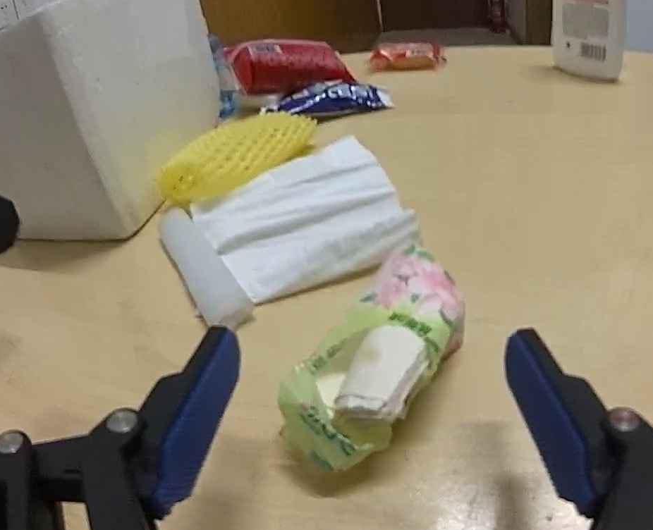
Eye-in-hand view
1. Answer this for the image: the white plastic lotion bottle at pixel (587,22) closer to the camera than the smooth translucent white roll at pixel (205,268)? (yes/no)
No.
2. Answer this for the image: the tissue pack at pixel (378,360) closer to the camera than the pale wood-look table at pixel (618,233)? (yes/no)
Yes.
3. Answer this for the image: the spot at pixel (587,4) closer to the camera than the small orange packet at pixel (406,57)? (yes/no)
Yes.
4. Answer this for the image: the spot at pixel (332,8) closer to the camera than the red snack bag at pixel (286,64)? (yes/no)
No.
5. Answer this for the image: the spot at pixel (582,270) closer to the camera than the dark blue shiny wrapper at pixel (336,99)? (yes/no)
Yes.
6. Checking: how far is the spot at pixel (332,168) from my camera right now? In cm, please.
Looking through the camera, the spot at pixel (332,168) is about 24.9 cm away.
